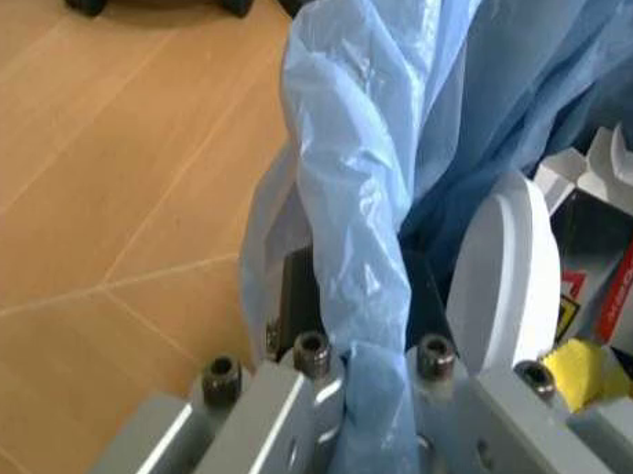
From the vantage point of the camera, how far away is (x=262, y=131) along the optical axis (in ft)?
2.027

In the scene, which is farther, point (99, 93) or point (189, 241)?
point (99, 93)

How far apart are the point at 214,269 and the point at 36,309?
0.184 metres

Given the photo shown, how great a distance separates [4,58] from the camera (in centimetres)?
60.2

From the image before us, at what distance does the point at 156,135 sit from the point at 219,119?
0.283 ft

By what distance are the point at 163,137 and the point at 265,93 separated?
0.512 feet

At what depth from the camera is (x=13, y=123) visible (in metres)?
0.555

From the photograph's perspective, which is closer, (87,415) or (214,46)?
(87,415)

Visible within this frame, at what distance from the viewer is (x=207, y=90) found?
2.085 ft

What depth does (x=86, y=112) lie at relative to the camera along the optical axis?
0.582 metres

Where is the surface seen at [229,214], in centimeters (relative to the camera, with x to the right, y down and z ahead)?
(-10.7, -2.1, 54.7)

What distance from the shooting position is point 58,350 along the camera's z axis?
440 millimetres

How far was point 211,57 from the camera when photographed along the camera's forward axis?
26.34 inches

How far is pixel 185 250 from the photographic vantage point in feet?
1.686

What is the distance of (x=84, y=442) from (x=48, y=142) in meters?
0.298

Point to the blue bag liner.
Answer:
(363, 265)

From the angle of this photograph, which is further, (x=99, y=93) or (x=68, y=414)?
(x=99, y=93)

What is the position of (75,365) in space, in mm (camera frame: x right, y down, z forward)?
(-240, 96, 436)
